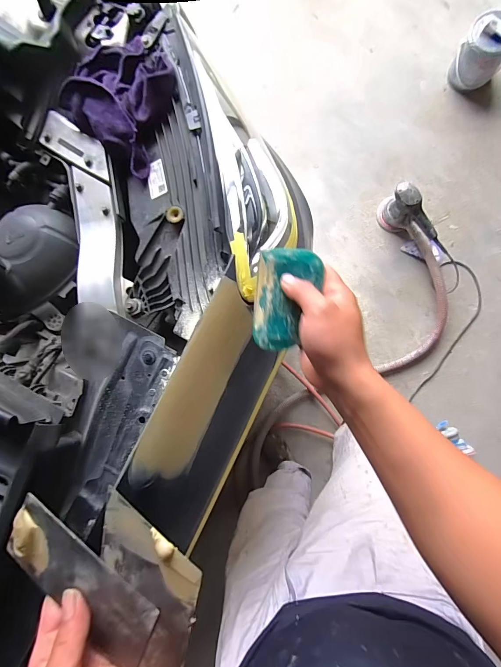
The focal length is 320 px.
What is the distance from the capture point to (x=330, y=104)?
4.176 ft

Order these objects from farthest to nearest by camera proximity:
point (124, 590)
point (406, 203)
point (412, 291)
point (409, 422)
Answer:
point (412, 291) → point (406, 203) → point (409, 422) → point (124, 590)

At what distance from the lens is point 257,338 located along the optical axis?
1.050 ft

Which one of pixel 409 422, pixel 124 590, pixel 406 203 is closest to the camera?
pixel 124 590

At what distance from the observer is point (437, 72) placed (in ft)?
3.984

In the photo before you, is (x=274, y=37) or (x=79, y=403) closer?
(x=79, y=403)

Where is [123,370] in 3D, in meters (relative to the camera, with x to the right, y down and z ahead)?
(-0.182, 0.053, 0.449)

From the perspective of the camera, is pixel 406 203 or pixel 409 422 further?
pixel 406 203

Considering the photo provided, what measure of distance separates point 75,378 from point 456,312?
1231 mm

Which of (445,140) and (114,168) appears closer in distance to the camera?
(114,168)

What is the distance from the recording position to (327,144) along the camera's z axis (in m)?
1.270

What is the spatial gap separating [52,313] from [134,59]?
434 mm

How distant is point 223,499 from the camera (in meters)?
1.209

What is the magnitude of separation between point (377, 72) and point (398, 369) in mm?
1171

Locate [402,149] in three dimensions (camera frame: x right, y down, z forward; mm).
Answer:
(601, -728, 1246)

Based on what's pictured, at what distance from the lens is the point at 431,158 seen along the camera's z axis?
3.988 ft

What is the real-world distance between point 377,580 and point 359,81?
1602 mm

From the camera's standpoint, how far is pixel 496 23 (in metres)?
1.034

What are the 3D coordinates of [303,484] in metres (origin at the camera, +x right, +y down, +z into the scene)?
(0.173, 0.495, 1.034)

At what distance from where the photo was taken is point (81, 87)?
48.1 cm

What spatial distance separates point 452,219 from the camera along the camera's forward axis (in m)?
1.189

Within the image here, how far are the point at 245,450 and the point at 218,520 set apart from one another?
26.9cm

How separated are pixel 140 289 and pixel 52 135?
1.045 feet
